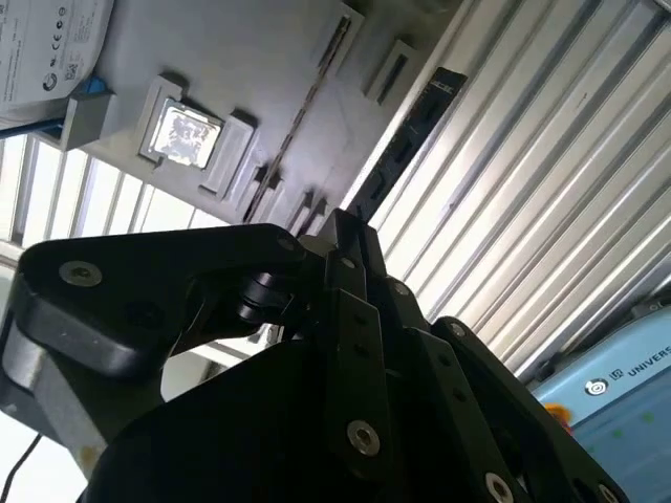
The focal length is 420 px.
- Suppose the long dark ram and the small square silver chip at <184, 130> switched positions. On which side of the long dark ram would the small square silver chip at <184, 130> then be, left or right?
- right
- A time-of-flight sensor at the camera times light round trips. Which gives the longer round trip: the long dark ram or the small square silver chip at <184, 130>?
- the small square silver chip
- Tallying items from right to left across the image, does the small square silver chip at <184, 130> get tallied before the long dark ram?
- no
